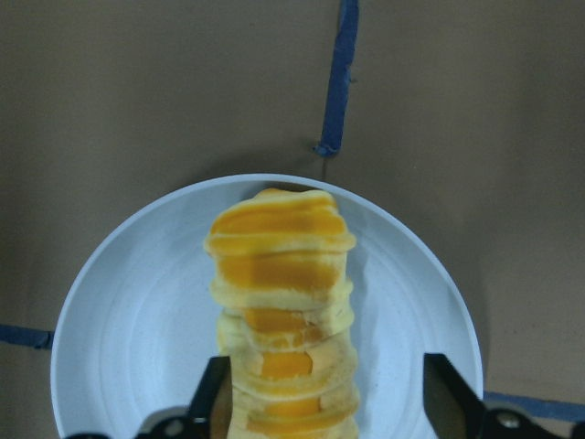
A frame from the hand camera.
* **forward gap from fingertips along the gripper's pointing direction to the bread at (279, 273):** 17 millimetres
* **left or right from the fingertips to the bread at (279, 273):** left
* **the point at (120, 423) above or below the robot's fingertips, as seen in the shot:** below
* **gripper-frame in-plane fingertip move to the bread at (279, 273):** left by 18 millimetres, up by 34 millimetres
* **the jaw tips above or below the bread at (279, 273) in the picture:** below
